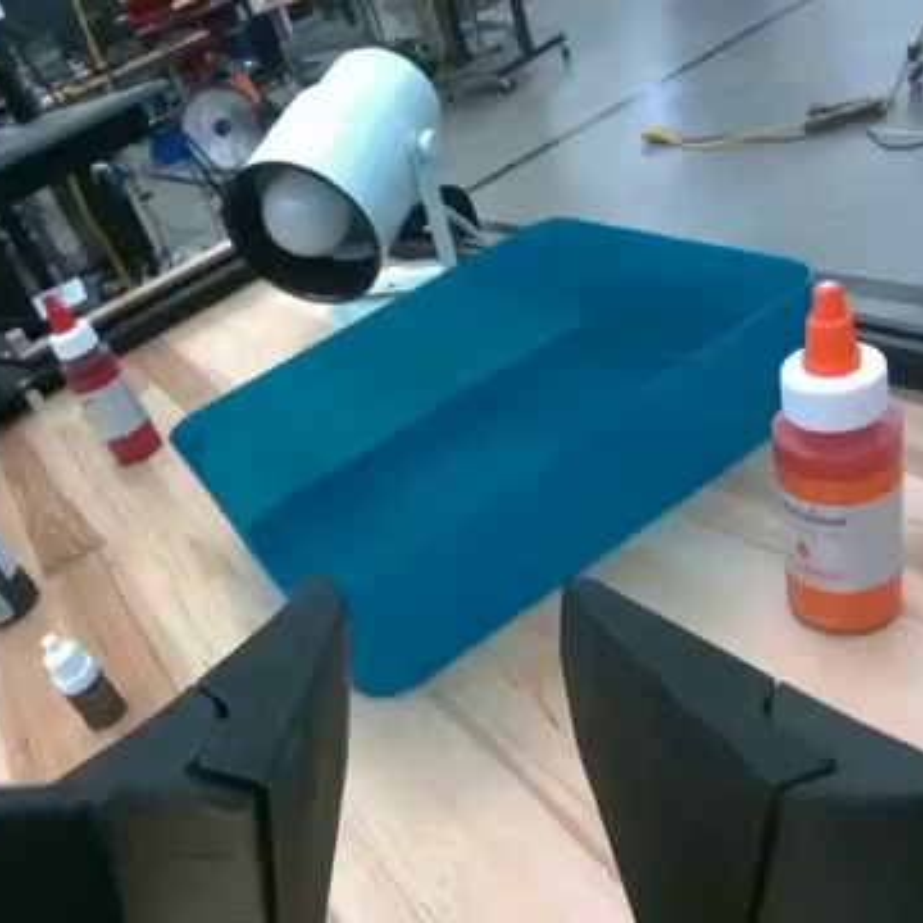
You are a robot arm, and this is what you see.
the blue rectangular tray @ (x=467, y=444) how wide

~26.0 centimeters

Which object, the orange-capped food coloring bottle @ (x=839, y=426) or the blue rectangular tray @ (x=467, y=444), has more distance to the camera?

the blue rectangular tray

